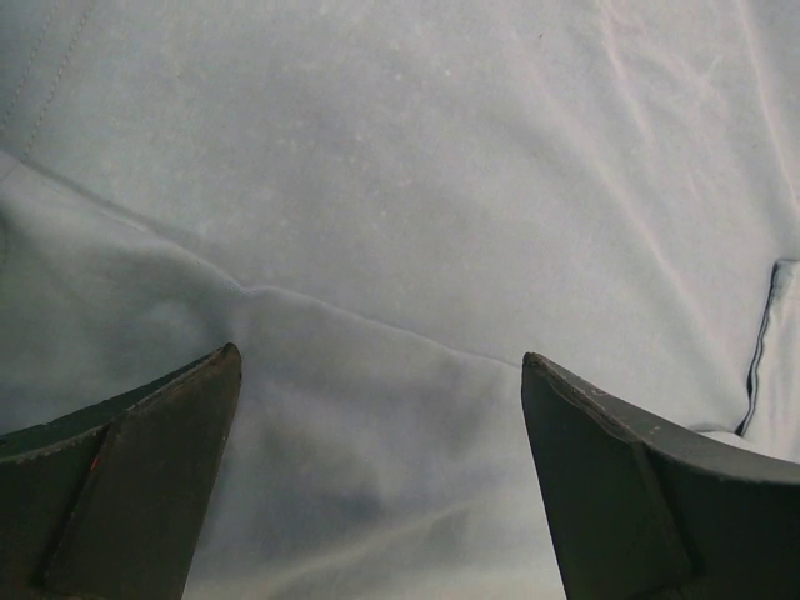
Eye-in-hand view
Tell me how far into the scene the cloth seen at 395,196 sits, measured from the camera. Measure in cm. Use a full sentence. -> From where the picture was taken, the cloth seen at 395,196 is about 18.4cm away.
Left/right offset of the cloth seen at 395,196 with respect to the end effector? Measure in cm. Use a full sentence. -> The side offset from the fingertips to the cloth seen at 395,196 works out to 0.4cm right.
